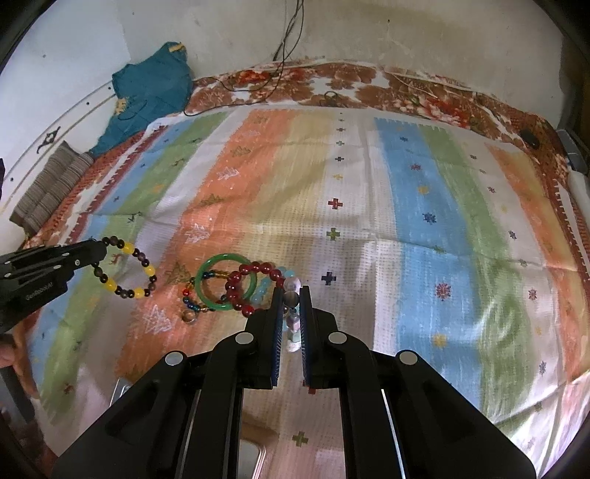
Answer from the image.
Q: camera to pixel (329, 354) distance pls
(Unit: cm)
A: I'd say 7.2 centimetres.
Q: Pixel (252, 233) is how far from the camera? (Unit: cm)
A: That's 29.2 centimetres.
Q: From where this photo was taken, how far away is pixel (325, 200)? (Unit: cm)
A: The depth is 31.2 centimetres.
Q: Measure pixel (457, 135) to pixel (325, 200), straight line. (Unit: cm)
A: It's about 46.0 centimetres.
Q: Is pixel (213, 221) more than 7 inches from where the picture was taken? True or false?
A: true
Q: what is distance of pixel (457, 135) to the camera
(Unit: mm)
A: Somewhere near 434 millimetres.
